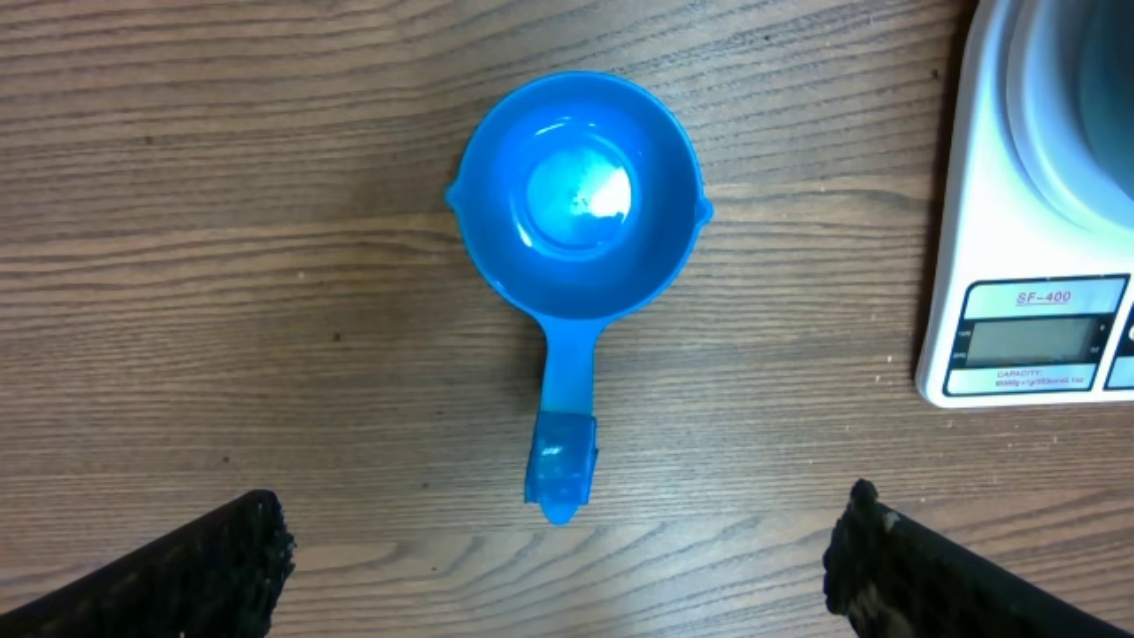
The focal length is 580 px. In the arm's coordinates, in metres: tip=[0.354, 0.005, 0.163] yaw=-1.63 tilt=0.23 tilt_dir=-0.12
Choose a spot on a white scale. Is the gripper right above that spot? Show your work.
White scale: pixel (1030, 335)
Where the gripper would land: (561, 336)
Error right in the image ≈ 0.206 m
Error up in the image ≈ -0.007 m
Image right, in the arm's axes = (cos(yaw), sin(yaw)) = (cos(-1.63), sin(-1.63)) = (-0.059, -0.998)
Image up, in the arm's axes = (-sin(yaw), cos(yaw)) = (0.998, -0.059)
Move = error right × image right + error up × image up = 0.206 × (-0.059, -0.998) + (-0.007) × (0.998, -0.059) = (-0.019, -0.205) m
Target = tip + move = (0.354, 0.005) + (-0.019, -0.205) = (0.335, -0.200) m
Length of the move = √((-0.019)² + (-0.205)²) = 0.206 m
Lined up (within 0.02 m)? 0.206 ≥ 0.02, so no
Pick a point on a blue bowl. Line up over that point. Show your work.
Blue bowl: pixel (580, 204)
Where the gripper would land: (561, 336)
Error right in the image ≈ 0.008 m
Error up in the image ≈ 0.047 m
Image right, in the arm's axes = (cos(yaw), sin(yaw)) = (cos(-1.63), sin(-1.63)) = (-0.059, -0.998)
Image up, in the arm's axes = (-sin(yaw), cos(yaw)) = (0.998, -0.059)
Move = error right × image right + error up × image up = 0.008 × (-0.059, -0.998) + 0.047 × (0.998, -0.059) = (0.046, -0.011) m
Target = tip + move = (0.354, 0.005) + (0.046, -0.011) = (0.400, -0.006) m
Length of the move = √(0.046² + (-0.011)²) = 0.047 m
Lined up before the move (within 0.02 m)? 0.047 ≥ 0.02, so no
